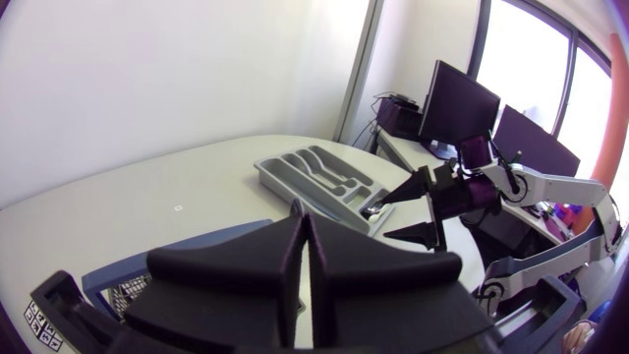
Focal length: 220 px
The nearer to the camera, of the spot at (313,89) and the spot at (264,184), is the spot at (264,184).
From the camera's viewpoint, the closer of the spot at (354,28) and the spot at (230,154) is the spot at (230,154).
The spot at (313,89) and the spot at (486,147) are 95 centimetres apart.
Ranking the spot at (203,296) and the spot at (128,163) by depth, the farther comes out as the spot at (128,163).
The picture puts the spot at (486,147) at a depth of 25 centimetres.
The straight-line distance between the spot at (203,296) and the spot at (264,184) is 59 centimetres.
